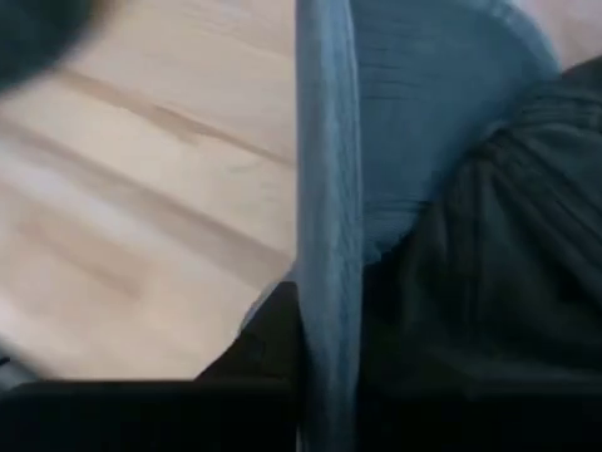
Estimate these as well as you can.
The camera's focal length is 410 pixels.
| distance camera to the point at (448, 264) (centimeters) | 16.1 |
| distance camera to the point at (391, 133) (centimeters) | 14.6 |
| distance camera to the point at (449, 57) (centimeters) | 15.1 |
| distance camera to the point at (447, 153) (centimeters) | 16.2 |
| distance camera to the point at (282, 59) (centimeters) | 19.9 |
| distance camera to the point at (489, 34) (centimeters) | 15.7 |
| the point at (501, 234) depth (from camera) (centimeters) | 16.0 |
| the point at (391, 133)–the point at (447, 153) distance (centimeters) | 2.9 |
